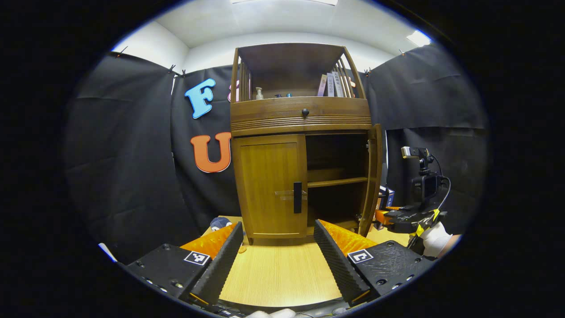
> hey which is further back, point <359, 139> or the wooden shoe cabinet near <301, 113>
Point <359, 139>
